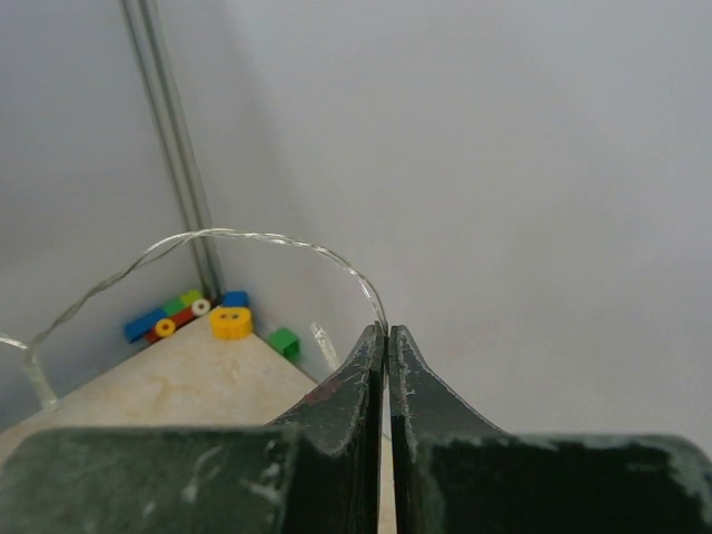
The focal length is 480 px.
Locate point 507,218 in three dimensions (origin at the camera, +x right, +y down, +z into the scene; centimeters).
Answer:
(12.6, -4.0, 38.7)

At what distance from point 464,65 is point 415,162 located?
101 millimetres

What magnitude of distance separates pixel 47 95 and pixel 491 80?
0.512 m

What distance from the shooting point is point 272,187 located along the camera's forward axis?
0.614m

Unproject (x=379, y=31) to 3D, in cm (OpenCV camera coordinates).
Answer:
(2.0, -19.1, 39.0)

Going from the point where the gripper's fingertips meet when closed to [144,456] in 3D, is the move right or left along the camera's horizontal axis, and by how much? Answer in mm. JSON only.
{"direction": "left", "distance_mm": 25}

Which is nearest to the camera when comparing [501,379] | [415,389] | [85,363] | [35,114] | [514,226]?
[415,389]

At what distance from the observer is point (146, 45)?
2.010 ft

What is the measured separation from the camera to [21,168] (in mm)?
596

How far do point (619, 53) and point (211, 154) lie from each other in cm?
53.8

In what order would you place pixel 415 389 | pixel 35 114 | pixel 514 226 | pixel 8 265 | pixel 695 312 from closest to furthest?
pixel 415 389 < pixel 695 312 < pixel 514 226 < pixel 35 114 < pixel 8 265

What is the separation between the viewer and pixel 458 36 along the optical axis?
342mm

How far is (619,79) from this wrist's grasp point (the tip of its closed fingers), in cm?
24.2

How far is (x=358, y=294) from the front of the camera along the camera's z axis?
0.595 meters

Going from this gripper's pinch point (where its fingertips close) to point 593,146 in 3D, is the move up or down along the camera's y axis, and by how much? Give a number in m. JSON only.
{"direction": "up", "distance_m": 0.103}

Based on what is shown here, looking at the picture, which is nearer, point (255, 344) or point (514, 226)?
point (514, 226)

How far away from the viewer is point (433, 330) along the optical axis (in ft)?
1.720

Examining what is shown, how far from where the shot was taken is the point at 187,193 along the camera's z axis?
0.748m

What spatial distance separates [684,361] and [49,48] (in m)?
0.697

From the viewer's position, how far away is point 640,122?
282 mm

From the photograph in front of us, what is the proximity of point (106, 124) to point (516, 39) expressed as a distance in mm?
537

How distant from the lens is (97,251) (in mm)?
711

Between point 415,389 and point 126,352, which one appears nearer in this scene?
point 415,389

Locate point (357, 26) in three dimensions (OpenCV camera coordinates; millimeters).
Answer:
(2, -202, 404)

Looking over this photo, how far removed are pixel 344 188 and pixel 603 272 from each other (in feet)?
0.907

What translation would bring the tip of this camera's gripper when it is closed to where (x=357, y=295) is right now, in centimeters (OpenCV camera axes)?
(-0.7, 1.4, 44.9)
